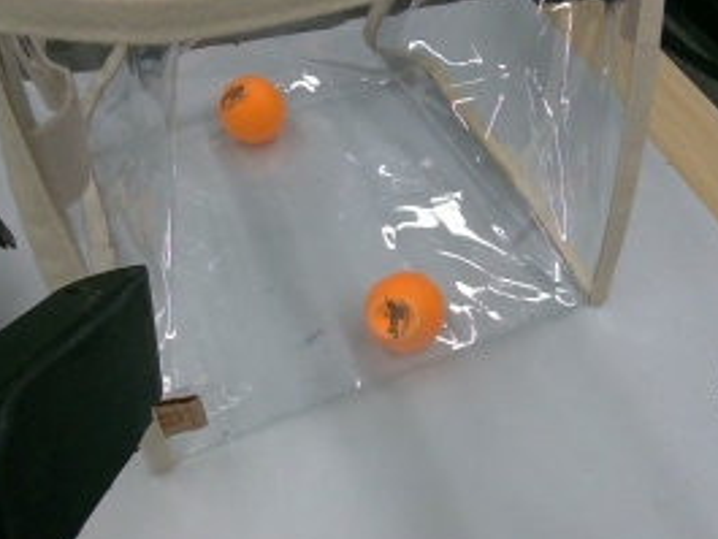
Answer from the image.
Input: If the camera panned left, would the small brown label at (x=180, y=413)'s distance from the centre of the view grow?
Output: no
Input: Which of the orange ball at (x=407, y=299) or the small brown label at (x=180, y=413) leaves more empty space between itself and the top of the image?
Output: the small brown label
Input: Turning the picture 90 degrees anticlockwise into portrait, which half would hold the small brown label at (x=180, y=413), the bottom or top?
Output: bottom
